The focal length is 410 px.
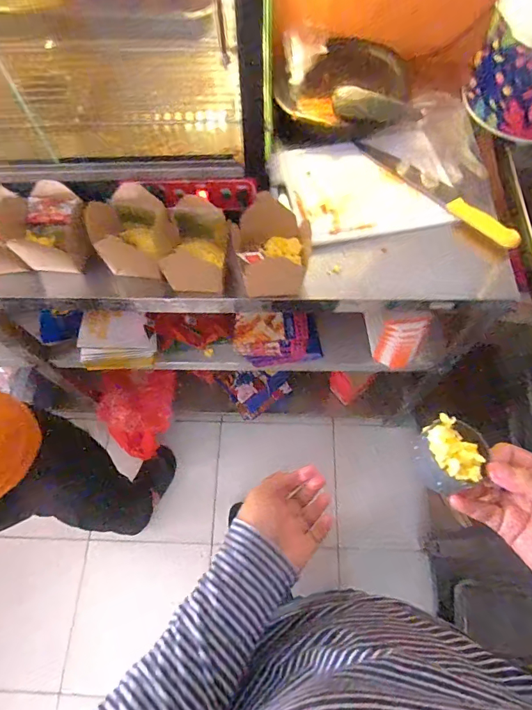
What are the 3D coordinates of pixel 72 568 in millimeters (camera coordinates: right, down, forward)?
(-793, 874, 1694)

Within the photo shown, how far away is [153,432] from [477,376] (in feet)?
3.302

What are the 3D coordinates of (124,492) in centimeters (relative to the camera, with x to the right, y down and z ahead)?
(-46.5, 45.3, 135.7)

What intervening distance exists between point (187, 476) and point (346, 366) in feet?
2.493

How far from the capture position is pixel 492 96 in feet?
2.733

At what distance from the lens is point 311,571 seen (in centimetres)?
137.6

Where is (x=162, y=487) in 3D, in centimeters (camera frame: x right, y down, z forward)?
(-35.7, 45.4, 141.9)

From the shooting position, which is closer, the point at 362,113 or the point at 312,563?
the point at 362,113

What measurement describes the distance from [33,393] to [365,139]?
3.626 ft

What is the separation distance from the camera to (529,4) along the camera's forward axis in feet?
2.331

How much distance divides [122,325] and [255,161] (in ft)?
1.536

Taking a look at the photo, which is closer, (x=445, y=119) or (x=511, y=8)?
(x=511, y=8)

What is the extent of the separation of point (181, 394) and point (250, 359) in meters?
0.539

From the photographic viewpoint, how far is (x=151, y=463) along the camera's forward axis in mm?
1410

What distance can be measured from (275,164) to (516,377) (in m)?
0.653

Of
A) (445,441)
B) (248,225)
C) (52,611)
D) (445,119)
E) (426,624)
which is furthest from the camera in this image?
(52,611)

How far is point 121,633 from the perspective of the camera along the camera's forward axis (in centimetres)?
125.3

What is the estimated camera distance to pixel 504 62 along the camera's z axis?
0.770m

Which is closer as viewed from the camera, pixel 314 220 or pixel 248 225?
pixel 248 225

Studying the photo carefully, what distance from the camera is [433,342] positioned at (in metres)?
1.006

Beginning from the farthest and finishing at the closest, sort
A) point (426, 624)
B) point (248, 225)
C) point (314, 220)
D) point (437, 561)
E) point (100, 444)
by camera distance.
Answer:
point (100, 444)
point (437, 561)
point (314, 220)
point (248, 225)
point (426, 624)

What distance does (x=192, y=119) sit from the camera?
746 mm

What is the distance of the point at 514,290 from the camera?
0.745 meters
